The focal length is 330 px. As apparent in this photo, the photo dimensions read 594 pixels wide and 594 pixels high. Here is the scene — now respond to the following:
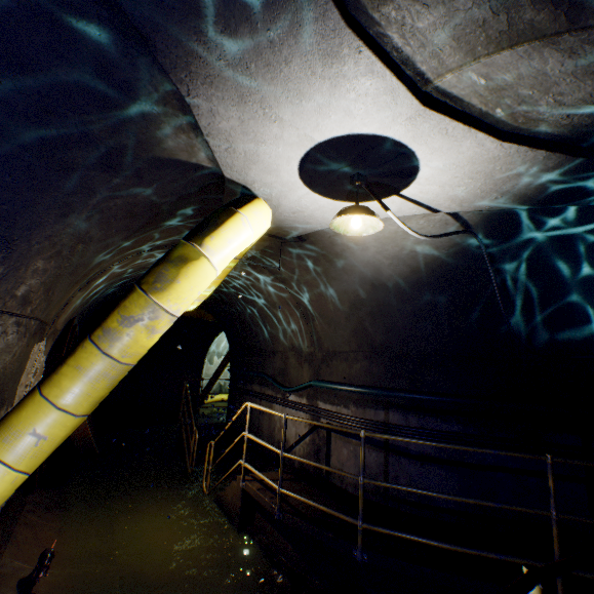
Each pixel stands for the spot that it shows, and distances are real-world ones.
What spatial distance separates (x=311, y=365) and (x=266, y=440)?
2.66m

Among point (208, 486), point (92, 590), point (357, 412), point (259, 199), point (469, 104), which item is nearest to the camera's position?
point (469, 104)

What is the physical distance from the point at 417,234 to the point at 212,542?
5.81 m

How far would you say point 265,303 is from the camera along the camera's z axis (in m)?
7.67

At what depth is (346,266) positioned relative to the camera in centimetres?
509

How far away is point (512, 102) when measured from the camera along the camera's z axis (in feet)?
7.03

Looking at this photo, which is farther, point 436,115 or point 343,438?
point 343,438

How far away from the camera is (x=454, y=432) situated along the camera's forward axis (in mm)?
4663

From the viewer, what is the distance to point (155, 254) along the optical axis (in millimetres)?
5856

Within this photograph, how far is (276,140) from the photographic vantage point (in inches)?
106

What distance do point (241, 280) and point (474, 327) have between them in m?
4.78

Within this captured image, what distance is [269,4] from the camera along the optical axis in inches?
65.0

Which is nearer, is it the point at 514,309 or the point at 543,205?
the point at 543,205

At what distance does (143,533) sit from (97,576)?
1.39m

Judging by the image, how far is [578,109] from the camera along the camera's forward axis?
81.8 inches

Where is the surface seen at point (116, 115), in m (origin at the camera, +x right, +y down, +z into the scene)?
(-1.34, -1.36, 2.45)

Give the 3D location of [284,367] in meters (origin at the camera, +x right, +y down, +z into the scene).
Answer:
(-0.28, 1.66, 7.77)

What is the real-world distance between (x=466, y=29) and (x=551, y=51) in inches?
17.4

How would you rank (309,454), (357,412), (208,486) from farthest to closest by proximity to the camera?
(208,486)
(309,454)
(357,412)

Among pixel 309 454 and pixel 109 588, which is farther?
pixel 309 454

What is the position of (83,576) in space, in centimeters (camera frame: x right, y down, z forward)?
(-270, 354, 433)

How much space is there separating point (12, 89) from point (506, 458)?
6.28m

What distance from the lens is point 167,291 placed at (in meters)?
2.52
